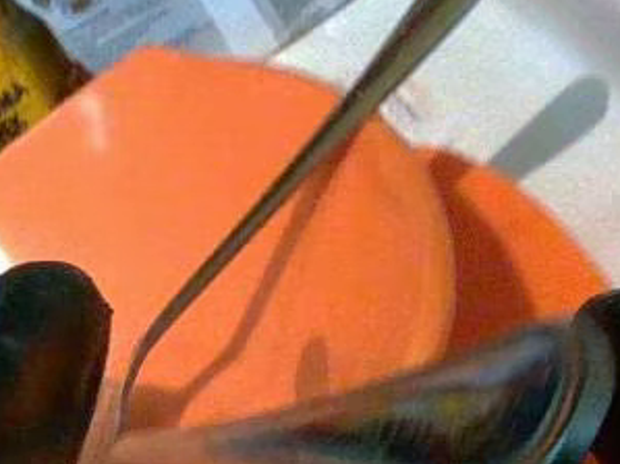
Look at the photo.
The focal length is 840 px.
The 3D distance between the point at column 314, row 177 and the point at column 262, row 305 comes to 3.3 cm.
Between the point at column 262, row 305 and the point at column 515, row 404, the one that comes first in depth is the point at column 515, row 404.
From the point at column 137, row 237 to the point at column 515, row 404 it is 13.9 cm.
